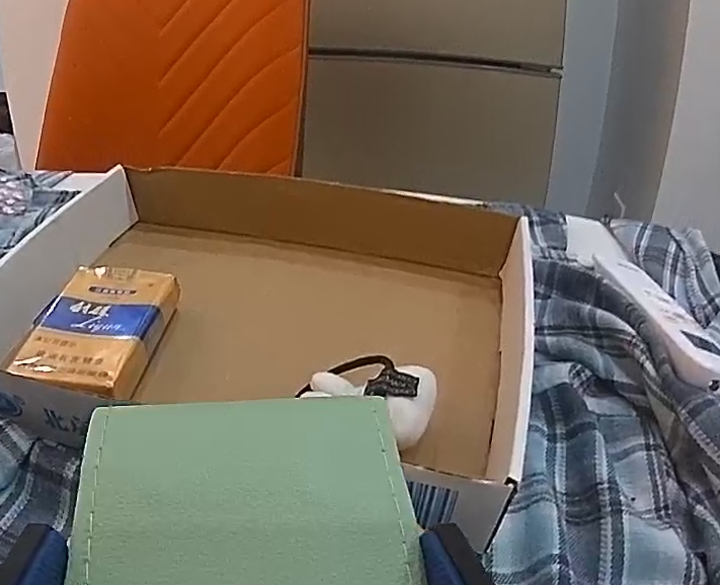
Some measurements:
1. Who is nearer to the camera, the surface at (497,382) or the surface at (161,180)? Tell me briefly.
the surface at (497,382)
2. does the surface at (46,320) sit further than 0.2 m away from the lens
yes
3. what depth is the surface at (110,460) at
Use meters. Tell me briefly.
Roughly 0.121 m from the viewpoint.
